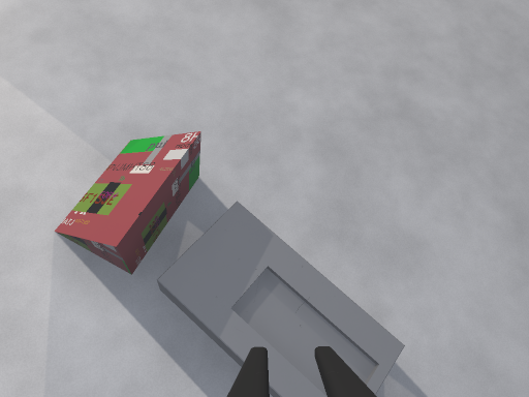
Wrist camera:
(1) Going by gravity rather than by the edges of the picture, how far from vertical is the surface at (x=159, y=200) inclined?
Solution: 0 deg
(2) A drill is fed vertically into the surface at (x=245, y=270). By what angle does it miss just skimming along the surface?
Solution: 90 deg
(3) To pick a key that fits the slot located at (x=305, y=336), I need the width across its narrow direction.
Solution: 3.1cm
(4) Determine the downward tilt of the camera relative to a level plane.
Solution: 63 deg
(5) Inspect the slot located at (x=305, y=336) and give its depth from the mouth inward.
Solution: 0.5cm
